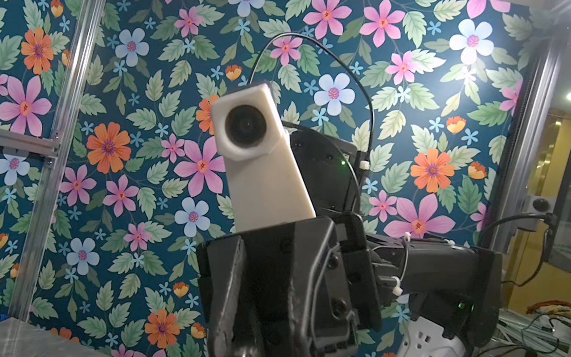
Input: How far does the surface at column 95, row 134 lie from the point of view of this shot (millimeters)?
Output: I'd estimate 756 millimeters.
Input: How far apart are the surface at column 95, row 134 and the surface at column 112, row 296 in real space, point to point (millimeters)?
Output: 382 millimeters or so.
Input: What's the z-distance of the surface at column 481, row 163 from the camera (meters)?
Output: The surface at column 481, row 163 sits about 0.749 meters away.
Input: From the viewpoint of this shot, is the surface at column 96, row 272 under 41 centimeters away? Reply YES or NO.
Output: NO
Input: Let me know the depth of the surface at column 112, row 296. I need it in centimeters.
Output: It's about 72.6 centimeters away.
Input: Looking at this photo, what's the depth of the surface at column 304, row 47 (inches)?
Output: The depth is 30.2 inches.
